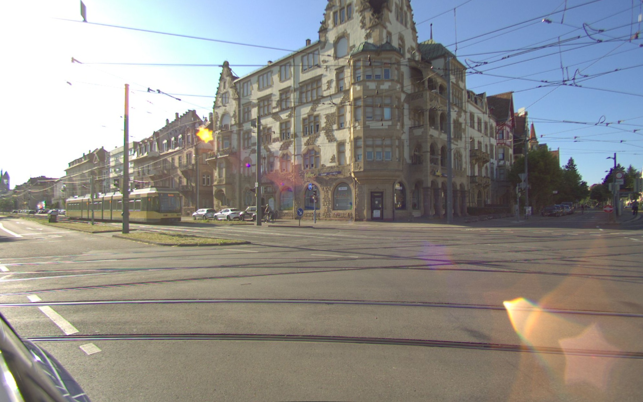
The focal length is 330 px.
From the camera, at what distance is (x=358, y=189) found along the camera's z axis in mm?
31663

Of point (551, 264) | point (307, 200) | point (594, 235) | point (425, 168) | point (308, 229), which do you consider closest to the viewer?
point (551, 264)

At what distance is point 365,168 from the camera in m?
30.0

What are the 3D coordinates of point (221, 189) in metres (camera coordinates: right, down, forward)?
(-13.69, -1.43, 48.12)

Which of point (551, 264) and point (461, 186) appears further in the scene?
point (461, 186)

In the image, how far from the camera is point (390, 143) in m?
30.2

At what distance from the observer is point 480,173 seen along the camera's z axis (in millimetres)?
50967

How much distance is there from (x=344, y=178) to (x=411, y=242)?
67.5 ft

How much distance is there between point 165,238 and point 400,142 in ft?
75.2

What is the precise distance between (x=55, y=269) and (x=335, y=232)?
12.3 metres

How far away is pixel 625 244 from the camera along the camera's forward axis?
1116cm

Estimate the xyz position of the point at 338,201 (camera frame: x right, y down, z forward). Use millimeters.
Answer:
(2271, 137, 34308)

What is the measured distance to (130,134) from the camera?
2005 cm

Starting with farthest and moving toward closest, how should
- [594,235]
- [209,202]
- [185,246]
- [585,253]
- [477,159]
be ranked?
[209,202] → [477,159] → [594,235] → [185,246] → [585,253]

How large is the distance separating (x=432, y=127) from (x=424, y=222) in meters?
11.3

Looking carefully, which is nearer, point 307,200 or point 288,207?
point 307,200

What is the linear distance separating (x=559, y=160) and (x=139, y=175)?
252 ft

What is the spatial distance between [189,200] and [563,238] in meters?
52.3

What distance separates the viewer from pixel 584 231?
645 inches

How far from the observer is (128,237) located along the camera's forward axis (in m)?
15.7

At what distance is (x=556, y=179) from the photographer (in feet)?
164

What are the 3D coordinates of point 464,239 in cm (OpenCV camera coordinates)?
(587, 154, 1326)

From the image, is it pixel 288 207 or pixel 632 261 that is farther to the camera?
pixel 288 207
